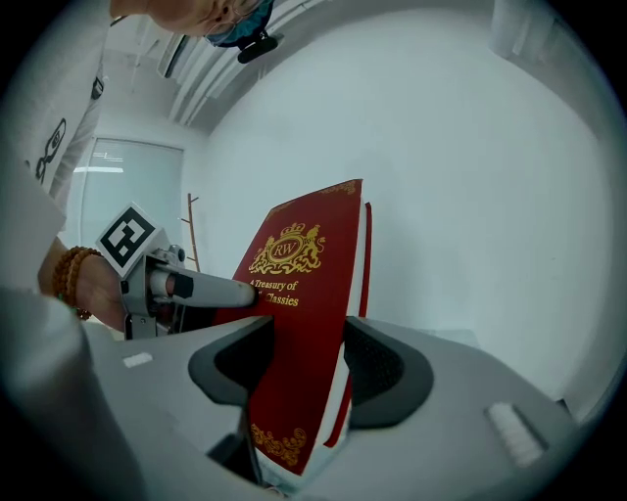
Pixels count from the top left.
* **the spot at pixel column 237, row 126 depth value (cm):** 111.2
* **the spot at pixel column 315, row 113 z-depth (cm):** 67.4
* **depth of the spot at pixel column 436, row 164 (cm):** 43.0
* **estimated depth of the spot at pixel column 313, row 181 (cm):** 73.5
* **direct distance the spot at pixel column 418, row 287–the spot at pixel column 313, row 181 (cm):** 69.7
